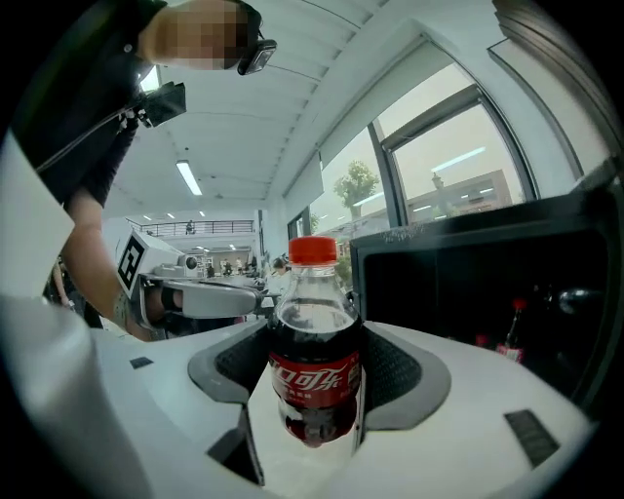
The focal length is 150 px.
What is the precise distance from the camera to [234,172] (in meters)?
2.539

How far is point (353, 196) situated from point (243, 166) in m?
2.227

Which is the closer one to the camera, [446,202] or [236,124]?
[446,202]

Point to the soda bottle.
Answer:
[310,292]

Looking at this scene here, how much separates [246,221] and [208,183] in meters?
1.485

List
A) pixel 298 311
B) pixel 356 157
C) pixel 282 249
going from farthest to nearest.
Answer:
pixel 282 249, pixel 356 157, pixel 298 311

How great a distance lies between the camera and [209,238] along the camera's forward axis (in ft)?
12.004

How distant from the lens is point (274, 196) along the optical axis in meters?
3.347

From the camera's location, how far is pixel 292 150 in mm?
1915

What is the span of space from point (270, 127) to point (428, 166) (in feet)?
6.504

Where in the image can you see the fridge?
(468, 283)

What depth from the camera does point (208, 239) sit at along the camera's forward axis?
365.3cm

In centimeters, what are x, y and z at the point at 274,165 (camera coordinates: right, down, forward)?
(-75.3, -163.0, 252.9)

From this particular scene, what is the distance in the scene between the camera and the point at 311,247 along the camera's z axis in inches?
3.51

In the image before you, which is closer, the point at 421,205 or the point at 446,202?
the point at 446,202

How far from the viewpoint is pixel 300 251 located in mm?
90

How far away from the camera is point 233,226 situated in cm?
383.5

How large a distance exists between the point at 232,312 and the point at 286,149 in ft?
8.635

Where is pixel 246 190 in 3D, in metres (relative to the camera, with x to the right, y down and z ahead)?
(-1.672, -1.481, 3.297)
